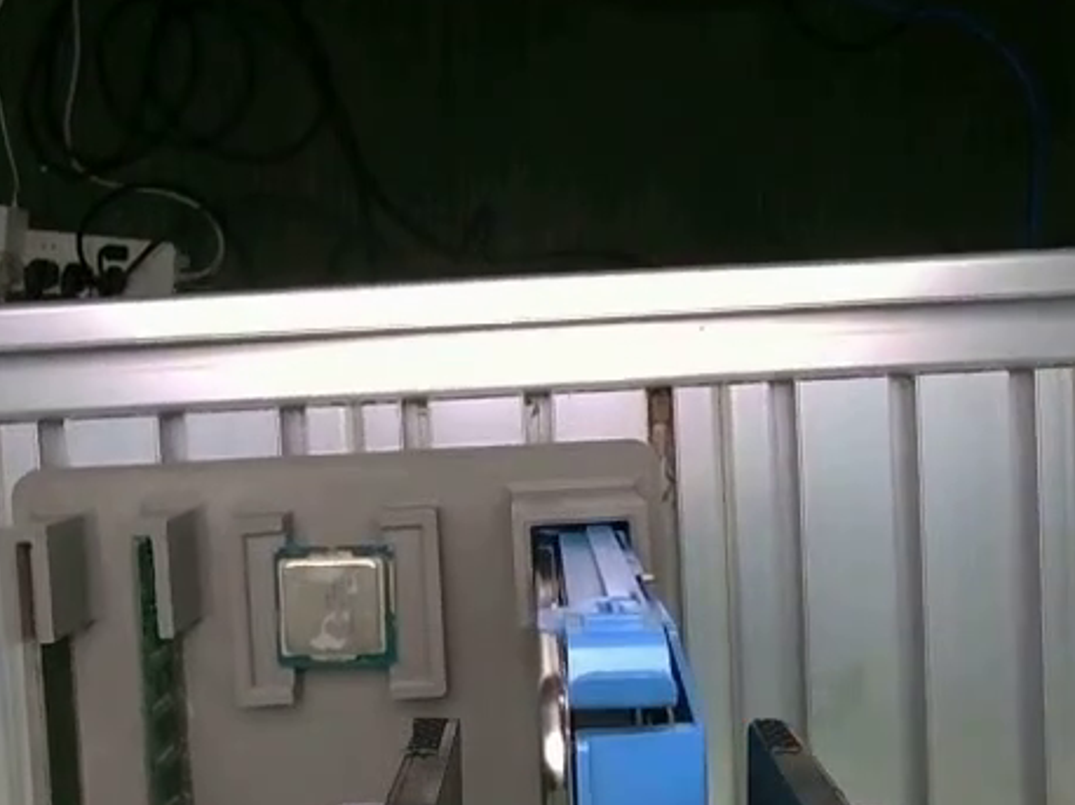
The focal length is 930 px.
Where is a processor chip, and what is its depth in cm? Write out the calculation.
Pixel: (332, 606)
Edges: (333, 548), (336, 666)
Size in the image = √((336 - 333)² + (666 - 548)²) = 118 px
True size ≈ 3.6 cm
Distance = focal length · true size / size in the image = 930 · 3.6 / 118 = 28.4 cm
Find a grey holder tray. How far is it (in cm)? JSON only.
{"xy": [468, 489], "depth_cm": 29.5}
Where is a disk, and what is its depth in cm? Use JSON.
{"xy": [620, 719], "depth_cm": 14.7}
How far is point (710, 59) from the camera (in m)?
1.13
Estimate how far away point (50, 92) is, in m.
1.12
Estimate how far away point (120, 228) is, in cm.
112.7
